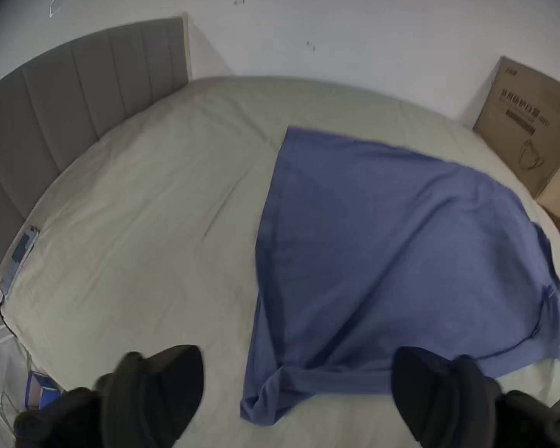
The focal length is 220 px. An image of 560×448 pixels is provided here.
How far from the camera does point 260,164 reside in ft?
1.15

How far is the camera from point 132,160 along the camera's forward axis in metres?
0.38

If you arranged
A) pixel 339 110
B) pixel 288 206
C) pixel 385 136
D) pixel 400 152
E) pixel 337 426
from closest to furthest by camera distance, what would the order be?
pixel 337 426 < pixel 288 206 < pixel 400 152 < pixel 385 136 < pixel 339 110

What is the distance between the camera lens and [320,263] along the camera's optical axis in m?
0.23

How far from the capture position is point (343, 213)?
28.0 cm

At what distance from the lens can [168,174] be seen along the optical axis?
336 mm

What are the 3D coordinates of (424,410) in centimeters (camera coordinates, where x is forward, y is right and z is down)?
(4.7, 5.1, 6.6)

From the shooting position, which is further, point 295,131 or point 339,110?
point 339,110

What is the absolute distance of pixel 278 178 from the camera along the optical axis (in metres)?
0.32

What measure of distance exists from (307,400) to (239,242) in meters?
0.17

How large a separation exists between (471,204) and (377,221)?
247 millimetres

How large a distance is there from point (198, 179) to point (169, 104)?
0.52 metres

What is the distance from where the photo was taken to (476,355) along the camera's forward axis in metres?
0.14

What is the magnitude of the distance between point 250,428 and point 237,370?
0.168 ft

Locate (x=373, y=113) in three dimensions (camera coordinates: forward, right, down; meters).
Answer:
(0.590, 0.280, -0.351)

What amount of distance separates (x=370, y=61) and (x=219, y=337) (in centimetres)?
113.3

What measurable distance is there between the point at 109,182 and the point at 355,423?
0.50 metres

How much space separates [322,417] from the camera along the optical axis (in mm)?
125

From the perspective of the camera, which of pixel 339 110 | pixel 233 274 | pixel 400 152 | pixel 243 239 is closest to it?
pixel 233 274

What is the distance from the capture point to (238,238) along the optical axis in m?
0.25

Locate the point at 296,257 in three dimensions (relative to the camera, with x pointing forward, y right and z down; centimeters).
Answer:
(23.1, 1.7, 3.5)

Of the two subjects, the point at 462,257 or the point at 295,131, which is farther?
the point at 295,131
